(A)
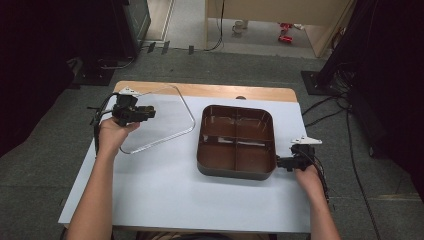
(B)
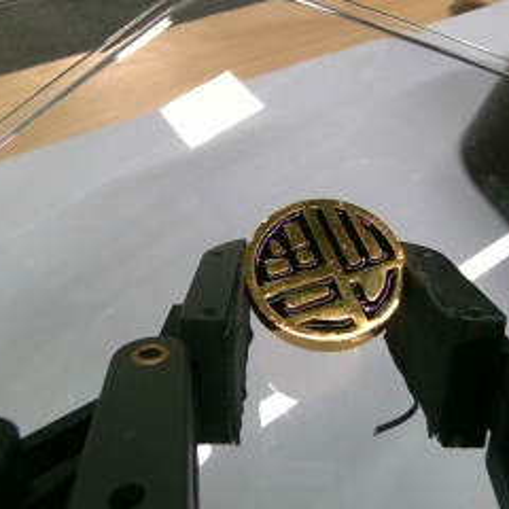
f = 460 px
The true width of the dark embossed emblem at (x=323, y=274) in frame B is 31 mm.
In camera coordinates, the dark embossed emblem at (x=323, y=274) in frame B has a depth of 92 mm.
